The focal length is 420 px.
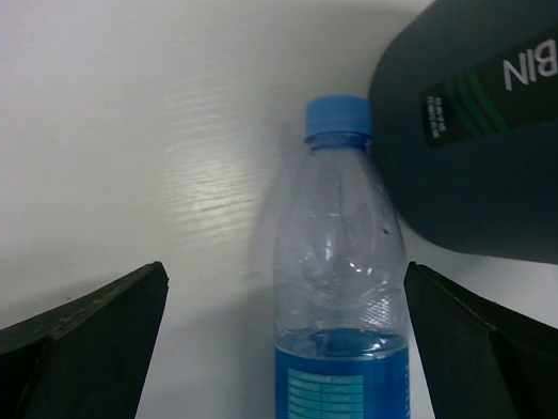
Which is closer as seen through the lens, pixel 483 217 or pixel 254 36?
pixel 483 217

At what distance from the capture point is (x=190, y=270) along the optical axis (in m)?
0.205

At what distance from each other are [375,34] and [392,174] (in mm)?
88

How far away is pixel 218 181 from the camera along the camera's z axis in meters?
0.213

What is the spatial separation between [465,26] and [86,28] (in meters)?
0.168

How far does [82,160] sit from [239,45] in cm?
9.7

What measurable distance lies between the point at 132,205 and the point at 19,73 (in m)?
0.074

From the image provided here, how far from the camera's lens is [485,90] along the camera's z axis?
0.152m

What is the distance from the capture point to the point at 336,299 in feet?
0.566

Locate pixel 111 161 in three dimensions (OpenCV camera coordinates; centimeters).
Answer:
(-7.7, -2.2, 19.8)

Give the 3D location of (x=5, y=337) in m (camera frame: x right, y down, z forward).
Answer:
(-0.055, 0.026, 0.087)

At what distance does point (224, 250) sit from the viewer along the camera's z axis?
0.211 meters

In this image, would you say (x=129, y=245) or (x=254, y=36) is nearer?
(x=129, y=245)

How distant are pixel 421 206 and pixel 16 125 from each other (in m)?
0.195

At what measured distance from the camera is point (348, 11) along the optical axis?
0.244m

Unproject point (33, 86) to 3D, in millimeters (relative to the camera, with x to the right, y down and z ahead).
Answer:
(-108, -54, 191)

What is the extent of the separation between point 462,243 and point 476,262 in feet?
0.168

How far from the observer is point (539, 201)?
0.147 meters

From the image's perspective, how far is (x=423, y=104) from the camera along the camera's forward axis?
7.46 inches

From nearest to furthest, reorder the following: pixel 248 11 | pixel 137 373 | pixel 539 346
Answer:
pixel 539 346 < pixel 137 373 < pixel 248 11

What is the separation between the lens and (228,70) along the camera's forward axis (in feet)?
0.718

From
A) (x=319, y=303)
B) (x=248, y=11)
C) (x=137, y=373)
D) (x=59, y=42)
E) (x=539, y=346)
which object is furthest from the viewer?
(x=248, y=11)

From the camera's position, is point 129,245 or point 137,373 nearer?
point 137,373
